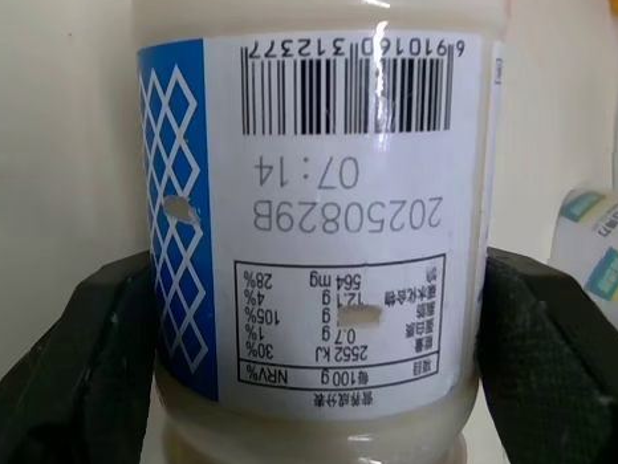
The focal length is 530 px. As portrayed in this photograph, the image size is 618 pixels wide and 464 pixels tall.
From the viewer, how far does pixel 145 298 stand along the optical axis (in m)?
0.080

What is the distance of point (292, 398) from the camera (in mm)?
69

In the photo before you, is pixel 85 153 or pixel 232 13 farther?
pixel 85 153

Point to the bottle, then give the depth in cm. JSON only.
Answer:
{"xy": [317, 216], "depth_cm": 6.4}

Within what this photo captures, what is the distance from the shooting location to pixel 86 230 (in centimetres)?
9.5

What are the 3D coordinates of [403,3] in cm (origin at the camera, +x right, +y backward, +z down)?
(1.1, -6.3, -2.8)

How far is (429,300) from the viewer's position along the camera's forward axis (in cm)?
7.1

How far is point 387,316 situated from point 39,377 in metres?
0.043

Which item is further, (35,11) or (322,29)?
(35,11)

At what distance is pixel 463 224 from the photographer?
7.4 centimetres

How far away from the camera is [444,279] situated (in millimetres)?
72

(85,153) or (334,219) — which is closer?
(334,219)

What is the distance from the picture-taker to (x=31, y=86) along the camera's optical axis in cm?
8.5

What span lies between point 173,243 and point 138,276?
0.012 m

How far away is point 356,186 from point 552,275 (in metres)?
0.036

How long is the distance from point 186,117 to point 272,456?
4.8 cm

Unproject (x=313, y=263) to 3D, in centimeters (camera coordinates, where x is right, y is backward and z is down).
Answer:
(0.0, -6.5, 0.4)

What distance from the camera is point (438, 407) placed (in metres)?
0.077
